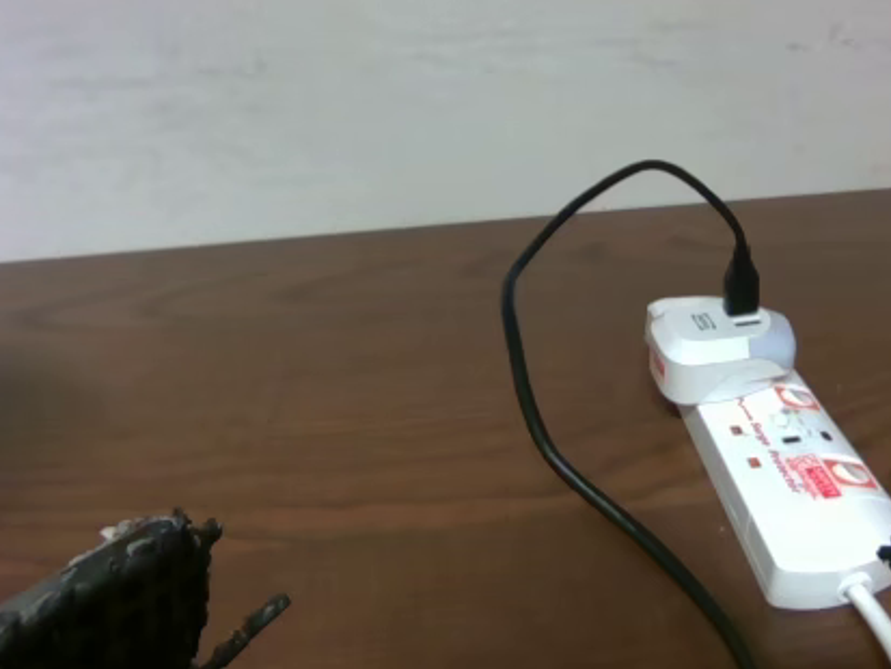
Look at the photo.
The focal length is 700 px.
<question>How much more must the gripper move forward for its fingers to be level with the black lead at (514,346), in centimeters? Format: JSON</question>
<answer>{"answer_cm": 33.0}</answer>
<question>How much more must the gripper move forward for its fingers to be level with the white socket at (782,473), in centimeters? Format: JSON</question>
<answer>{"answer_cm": 18.1}</answer>
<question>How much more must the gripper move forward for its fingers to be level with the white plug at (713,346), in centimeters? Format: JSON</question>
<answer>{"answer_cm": 23.5}</answer>
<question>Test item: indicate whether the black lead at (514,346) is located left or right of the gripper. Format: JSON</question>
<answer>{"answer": "left"}</answer>
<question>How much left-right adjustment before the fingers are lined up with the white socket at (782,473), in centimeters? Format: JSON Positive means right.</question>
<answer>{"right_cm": 10.6}</answer>
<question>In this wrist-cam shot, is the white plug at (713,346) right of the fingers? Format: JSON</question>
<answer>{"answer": true}</answer>
